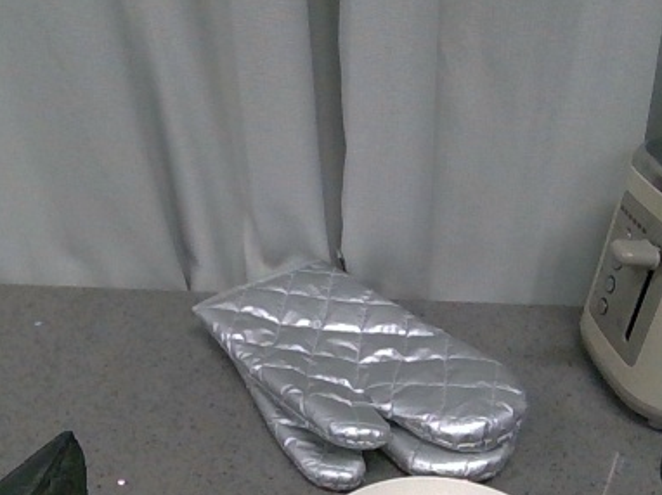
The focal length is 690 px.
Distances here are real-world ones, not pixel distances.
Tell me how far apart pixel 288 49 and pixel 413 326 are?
9.68 inches

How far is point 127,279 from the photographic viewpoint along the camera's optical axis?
0.686m

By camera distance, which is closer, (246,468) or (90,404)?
(246,468)

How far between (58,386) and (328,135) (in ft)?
1.033

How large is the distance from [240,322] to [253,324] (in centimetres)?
1.2

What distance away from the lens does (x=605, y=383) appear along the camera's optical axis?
1.931 ft

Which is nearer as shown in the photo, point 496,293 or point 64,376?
point 64,376

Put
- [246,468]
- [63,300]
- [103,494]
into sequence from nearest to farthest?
[103,494] < [246,468] < [63,300]

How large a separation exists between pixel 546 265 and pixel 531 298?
4.0 cm

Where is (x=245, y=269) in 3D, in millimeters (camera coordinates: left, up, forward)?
(86, -22, 694)

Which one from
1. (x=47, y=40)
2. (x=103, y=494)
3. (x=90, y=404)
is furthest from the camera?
(x=47, y=40)

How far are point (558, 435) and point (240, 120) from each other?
0.370m

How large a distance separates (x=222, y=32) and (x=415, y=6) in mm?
155

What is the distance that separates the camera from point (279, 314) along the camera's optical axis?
0.593m

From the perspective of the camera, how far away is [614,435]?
53.1 cm

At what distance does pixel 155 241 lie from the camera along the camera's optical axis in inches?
26.12

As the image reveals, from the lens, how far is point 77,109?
23.82 inches

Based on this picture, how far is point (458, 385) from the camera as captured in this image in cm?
50.0

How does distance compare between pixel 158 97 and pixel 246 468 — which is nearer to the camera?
pixel 246 468

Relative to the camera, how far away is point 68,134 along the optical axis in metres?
0.616

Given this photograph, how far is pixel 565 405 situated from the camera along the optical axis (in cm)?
55.8

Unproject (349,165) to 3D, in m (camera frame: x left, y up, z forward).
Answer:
(-0.015, 0.070, 0.612)

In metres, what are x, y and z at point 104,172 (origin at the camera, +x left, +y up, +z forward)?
(0.206, 0.068, 0.631)
